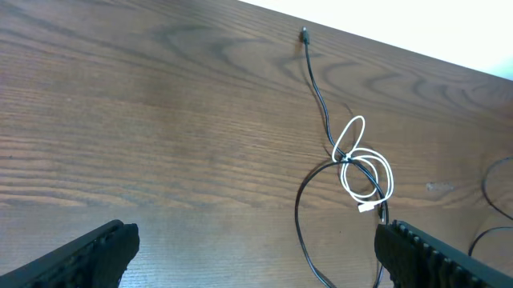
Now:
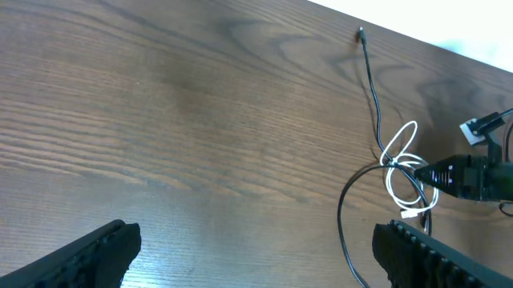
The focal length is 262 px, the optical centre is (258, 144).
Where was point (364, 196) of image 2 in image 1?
[320, 194]
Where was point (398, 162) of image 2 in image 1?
[352, 157]
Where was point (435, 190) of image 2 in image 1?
[389, 180]
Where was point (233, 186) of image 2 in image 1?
[183, 198]
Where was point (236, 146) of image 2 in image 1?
[183, 157]
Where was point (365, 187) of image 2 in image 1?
[321, 185]
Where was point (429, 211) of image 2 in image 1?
[385, 202]
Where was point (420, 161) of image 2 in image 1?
[373, 154]
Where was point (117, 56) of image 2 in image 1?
[42, 72]
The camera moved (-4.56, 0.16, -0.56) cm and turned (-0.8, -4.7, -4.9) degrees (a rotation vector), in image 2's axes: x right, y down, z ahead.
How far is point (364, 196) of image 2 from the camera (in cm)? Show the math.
In image 1: (320, 194)
Lens distortion: small
Without the rotation = (320, 194) rotated by (0.8, 4.7, 4.9) degrees = (338, 197)
Shift in x = 338 − 364 = -26 px
Pixels from centre = 338 − 258 = 80 px
Depth = (focal length × move right − pixels from centre × move ahead) / shift = (262 × (-4.56) − 80 × (-0.56)) / (-26) = (-1194.72 − (-44.8)) / (-26) = -1149.92 / (-26) = 44.2 cm
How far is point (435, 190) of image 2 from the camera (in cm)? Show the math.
In image 1: (389, 180)
Lens distortion: small
Without the rotation = (389, 180) rotated by (0.8, 4.7, 4.9) degrees = (413, 190)
Shift in x = 413 − 435 = -22 px
Pixels from centre = 413 − 258 = 155 px
Depth = (focal length × move right − pixels from centre × move ahead) / shift = (262 × (-4.56) − 155 × (-0.56)) / (-22) = (-1194.72 − (-86.8)) / (-22) = -1107.92 / (-22) = 50.4 cm
